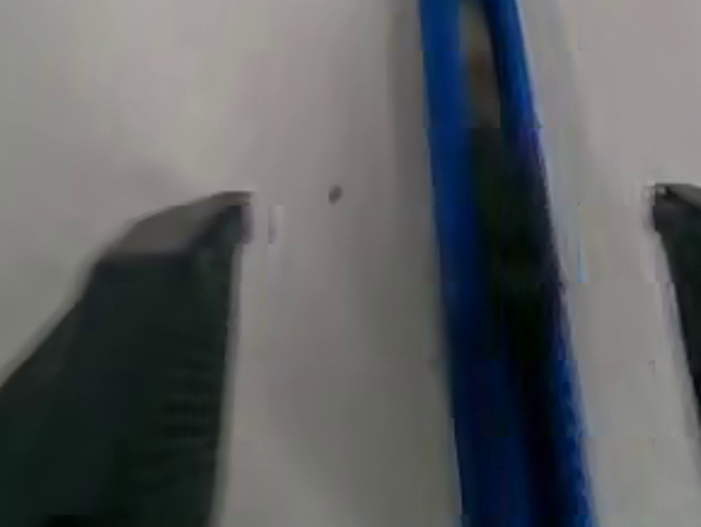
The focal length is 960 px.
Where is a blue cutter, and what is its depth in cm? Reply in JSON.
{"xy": [528, 511], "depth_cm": 10.1}
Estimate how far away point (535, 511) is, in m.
0.10
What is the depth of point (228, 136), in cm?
12.6
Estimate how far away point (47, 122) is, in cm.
12.8
